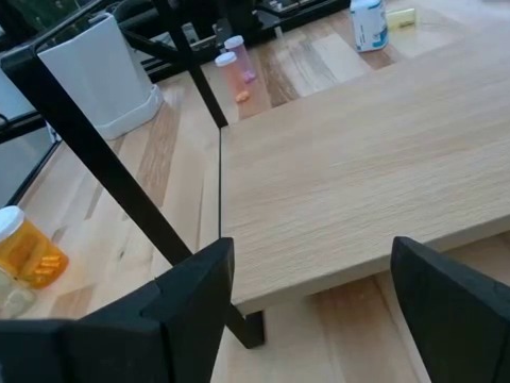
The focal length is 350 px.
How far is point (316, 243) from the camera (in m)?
0.19
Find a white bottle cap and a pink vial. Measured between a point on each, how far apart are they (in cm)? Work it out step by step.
White bottle cap: pixel (0, 223), depth: about 28.3 cm
Pink vial: pixel (234, 46), depth: about 45.3 cm
Gap across the image: about 27.5 cm
Depth gap = 45.3 - 28.3 = 17.0 cm
Total distance = sqrt(gap across the image^2 + depth gap^2) = sqrt(27.5^2 + 17.0^2) = 32.3 cm
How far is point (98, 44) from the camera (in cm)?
45.8
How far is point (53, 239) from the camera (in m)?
0.37
